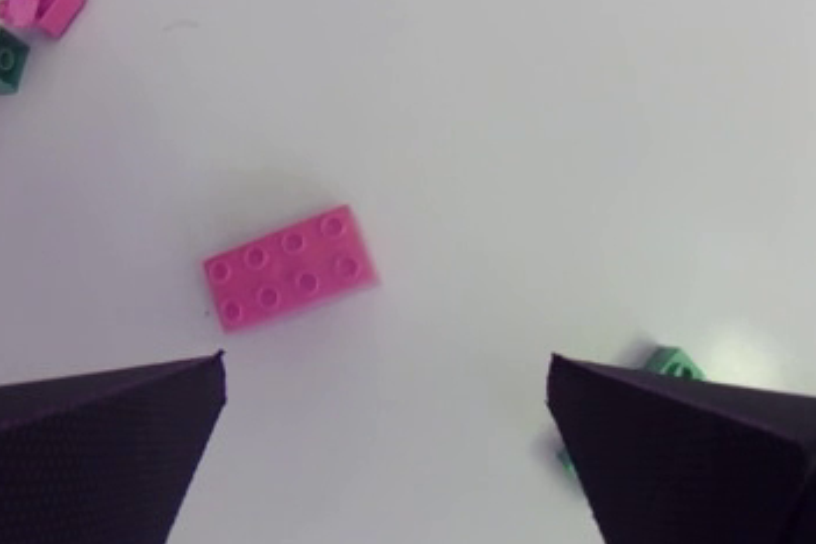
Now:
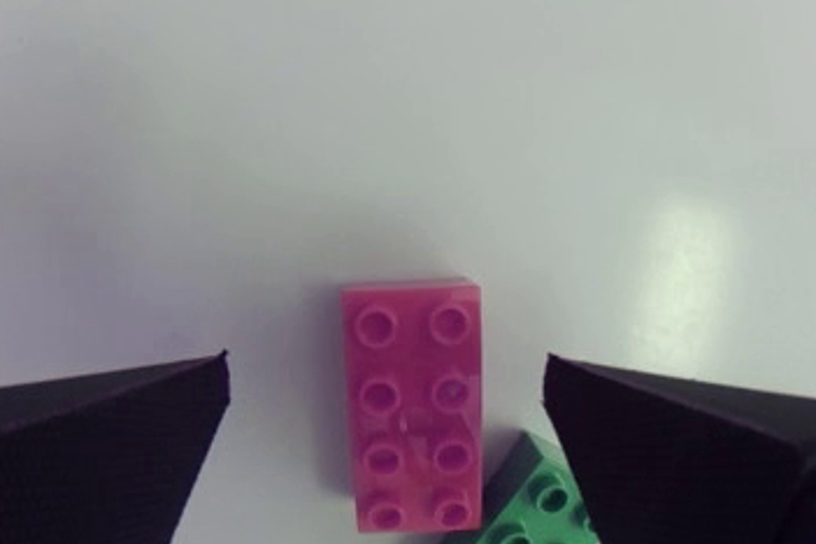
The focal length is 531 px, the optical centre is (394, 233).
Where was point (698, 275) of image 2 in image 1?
[778, 279]
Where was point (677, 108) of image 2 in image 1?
[778, 175]
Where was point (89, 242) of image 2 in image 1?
[409, 159]
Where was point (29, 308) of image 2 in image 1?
[336, 192]
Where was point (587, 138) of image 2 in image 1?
[726, 179]
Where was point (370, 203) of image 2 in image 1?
[606, 183]
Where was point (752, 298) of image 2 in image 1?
[808, 305]
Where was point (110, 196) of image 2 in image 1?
[435, 133]
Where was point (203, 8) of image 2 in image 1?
[519, 39]
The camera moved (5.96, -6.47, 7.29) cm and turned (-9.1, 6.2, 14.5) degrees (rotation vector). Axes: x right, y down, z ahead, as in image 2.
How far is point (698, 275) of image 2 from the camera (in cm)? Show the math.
Same point in image 1: (778, 279)
Lens distortion: too large to triangulate
Estimated depth: about 13.5 cm
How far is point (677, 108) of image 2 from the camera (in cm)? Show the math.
Same point in image 1: (778, 175)
Lens distortion: too large to triangulate
Estimated depth: about 13.4 cm
